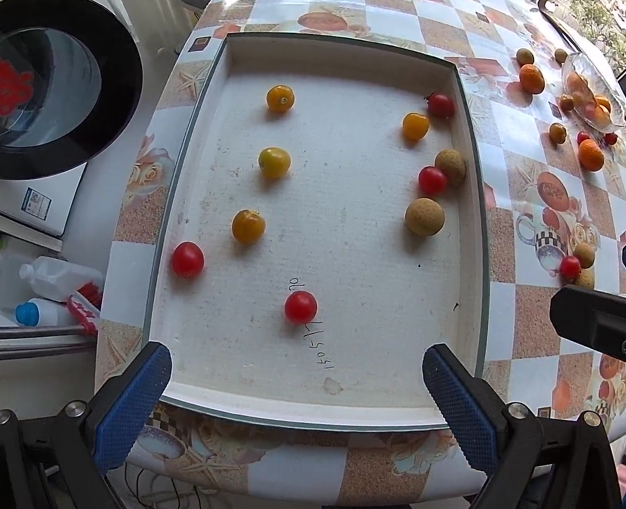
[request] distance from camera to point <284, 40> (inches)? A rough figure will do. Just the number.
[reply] 8
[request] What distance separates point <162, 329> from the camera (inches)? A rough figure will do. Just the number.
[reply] 7
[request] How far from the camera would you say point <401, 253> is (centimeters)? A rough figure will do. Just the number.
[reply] 20
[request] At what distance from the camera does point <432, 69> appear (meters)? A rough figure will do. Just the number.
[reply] 0.22
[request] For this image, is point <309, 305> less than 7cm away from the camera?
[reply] no
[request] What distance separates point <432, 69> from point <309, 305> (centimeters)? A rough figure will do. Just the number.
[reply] 23
